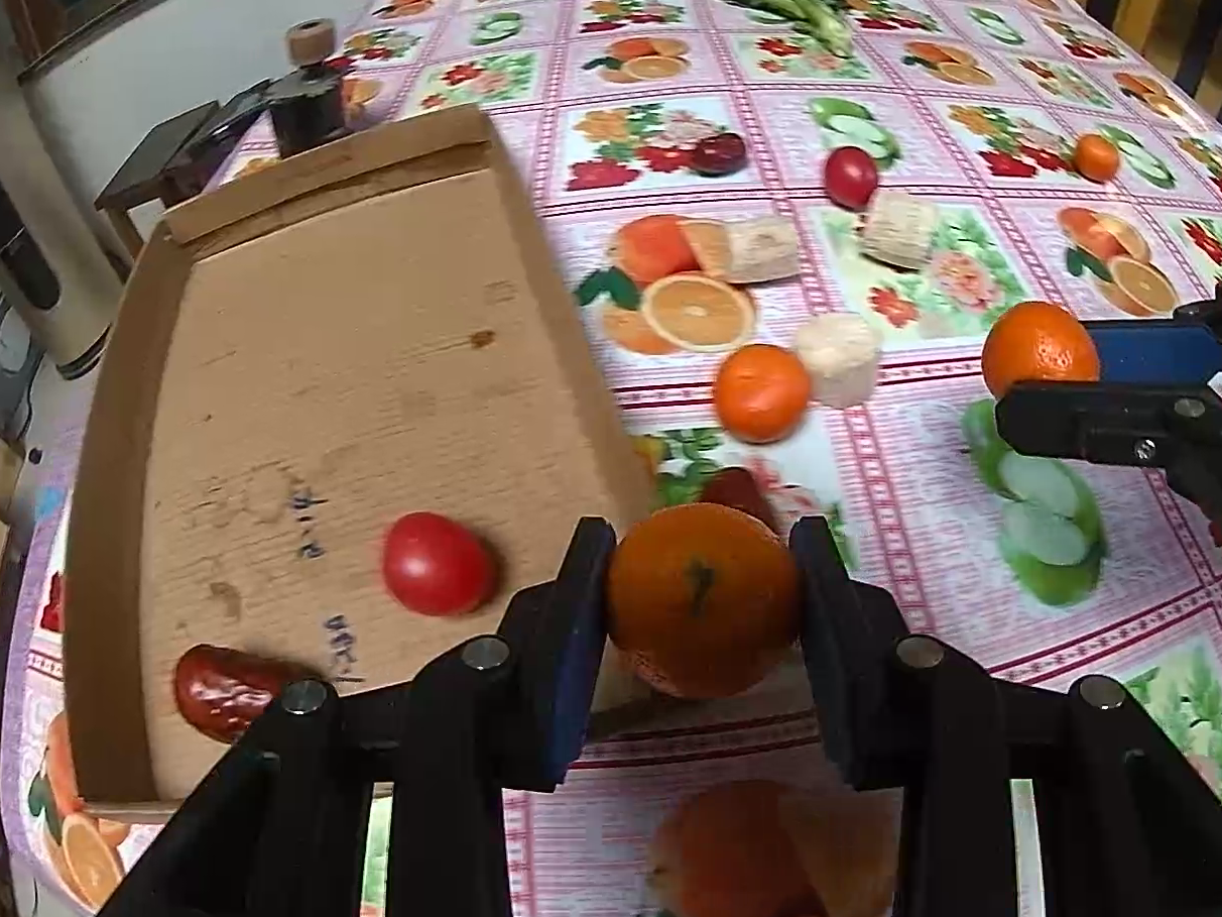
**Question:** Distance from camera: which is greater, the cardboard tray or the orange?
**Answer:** cardboard tray

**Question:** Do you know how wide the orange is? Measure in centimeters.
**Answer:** 3.2

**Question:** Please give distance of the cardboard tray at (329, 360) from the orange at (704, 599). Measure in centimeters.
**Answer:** 20.7

